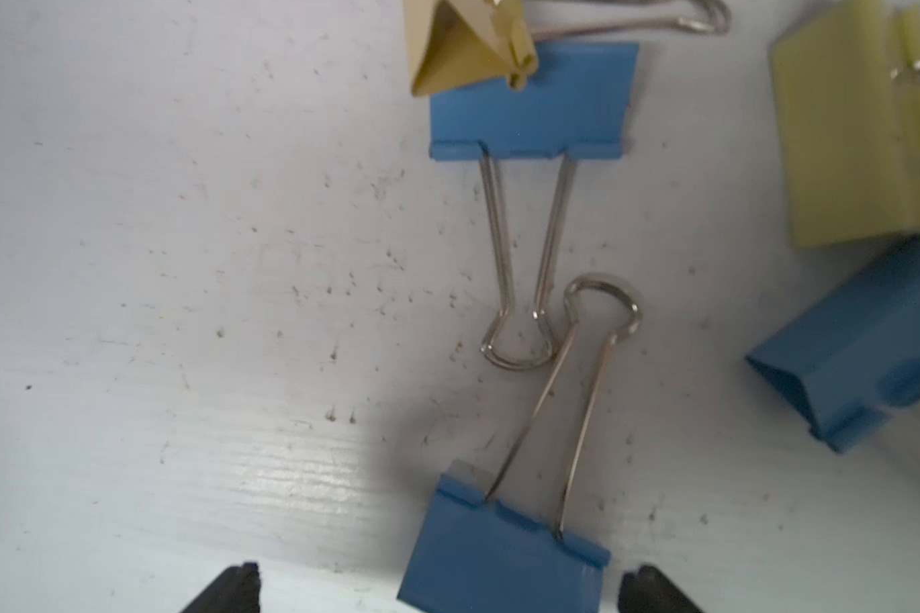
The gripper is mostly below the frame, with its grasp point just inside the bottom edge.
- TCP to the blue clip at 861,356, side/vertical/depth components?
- 0.099 m right, 0.035 m up and 0.031 m forward in the hand's frame.
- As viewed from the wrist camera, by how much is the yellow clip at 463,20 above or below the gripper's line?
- 0.099 m up in the tool frame.
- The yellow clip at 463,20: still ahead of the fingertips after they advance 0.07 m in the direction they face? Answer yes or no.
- No.
